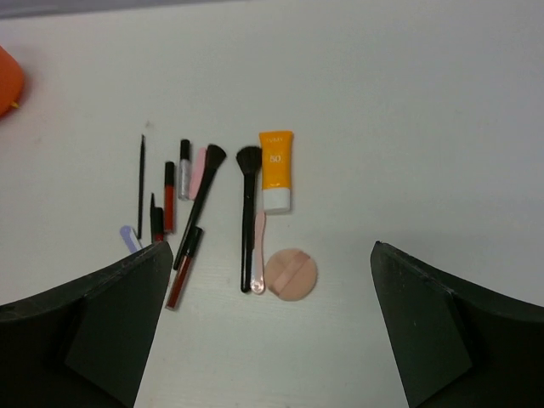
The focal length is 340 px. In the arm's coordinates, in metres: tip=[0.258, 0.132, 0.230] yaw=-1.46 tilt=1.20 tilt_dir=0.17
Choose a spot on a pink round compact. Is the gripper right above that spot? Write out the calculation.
Pink round compact: pixel (289, 274)
Spot straight below the gripper: (306, 292)
Error right in the picture ≈ -0.019 m
Error up in the picture ≈ 0.020 m
Picture right, in the arm's axes = (cos(yaw), sin(yaw)) = (cos(-1.46), sin(-1.46)) = (0.111, -0.994)
Picture up, in the arm's axes = (-sin(yaw), cos(yaw)) = (0.994, 0.111)
Move = error right * picture right + error up * picture up = -0.019 * (0.111, -0.994) + 0.020 * (0.994, 0.111) = (0.018, 0.021) m
Target = tip + move = (0.258, 0.132) + (0.018, 0.021) = (0.276, 0.153) m
Length of the move = sqrt(0.018^2 + 0.021^2) = 0.028 m
Lined up (within 0.02 m)? 0.028 >= 0.02, so no
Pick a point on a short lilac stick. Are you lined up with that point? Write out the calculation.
Short lilac stick: pixel (129, 238)
Spot straight below the gripper: (306, 292)
Error right in the picture ≈ -0.227 m
Error up in the picture ≈ 0.073 m
Picture right, in the arm's axes = (cos(yaw), sin(yaw)) = (cos(-1.46), sin(-1.46)) = (0.111, -0.994)
Picture up, in the arm's axes = (-sin(yaw), cos(yaw)) = (0.994, 0.111)
Move = error right * picture right + error up * picture up = -0.227 * (0.111, -0.994) + 0.073 * (0.994, 0.111) = (0.047, 0.234) m
Target = tip + move = (0.258, 0.132) + (0.047, 0.234) = (0.305, 0.366) m
Length of the move = sqrt(0.047^2 + 0.234^2) = 0.239 m
Lined up (within 0.02 m)? 0.239 >= 0.02, so no
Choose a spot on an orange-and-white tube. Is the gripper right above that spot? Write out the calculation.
Orange-and-white tube: pixel (275, 170)
Spot straight below the gripper: (306, 292)
Error right in the picture ≈ -0.032 m
Error up in the picture ≈ 0.148 m
Picture right, in the arm's axes = (cos(yaw), sin(yaw)) = (cos(-1.46), sin(-1.46)) = (0.111, -0.994)
Picture up, in the arm's axes = (-sin(yaw), cos(yaw)) = (0.994, 0.111)
Move = error right * picture right + error up * picture up = -0.032 * (0.111, -0.994) + 0.148 * (0.994, 0.111) = (0.144, 0.048) m
Target = tip + move = (0.258, 0.132) + (0.144, 0.048) = (0.402, 0.180) m
Length of the move = sqrt(0.144^2 + 0.048^2) = 0.152 m
Lined up (within 0.02 m)? 0.152 >= 0.02, so no
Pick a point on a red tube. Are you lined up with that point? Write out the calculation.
Red tube: pixel (167, 197)
Spot straight below the gripper: (306, 292)
Error right in the picture ≈ -0.177 m
Error up in the picture ≈ 0.124 m
Picture right, in the arm's axes = (cos(yaw), sin(yaw)) = (cos(-1.46), sin(-1.46)) = (0.111, -0.994)
Picture up, in the arm's axes = (-sin(yaw), cos(yaw)) = (0.994, 0.111)
Move = error right * picture right + error up * picture up = -0.177 * (0.111, -0.994) + 0.124 * (0.994, 0.111) = (0.104, 0.190) m
Target = tip + move = (0.258, 0.132) + (0.104, 0.190) = (0.362, 0.322) m
Length of the move = sqrt(0.104^2 + 0.190^2) = 0.217 m
Lined up (within 0.02 m)? 0.217 >= 0.02, so no
